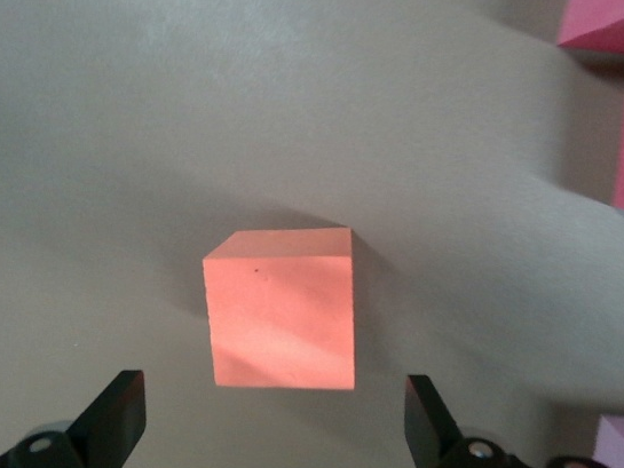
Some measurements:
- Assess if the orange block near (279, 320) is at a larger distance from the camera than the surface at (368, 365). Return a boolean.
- false
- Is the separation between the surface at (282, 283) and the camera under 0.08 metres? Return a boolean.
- false
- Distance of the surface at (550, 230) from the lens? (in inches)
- 9.0 inches
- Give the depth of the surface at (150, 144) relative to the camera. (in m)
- 0.234 metres
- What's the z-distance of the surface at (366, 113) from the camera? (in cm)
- 22.3 centimetres
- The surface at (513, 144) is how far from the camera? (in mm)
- 221 millimetres
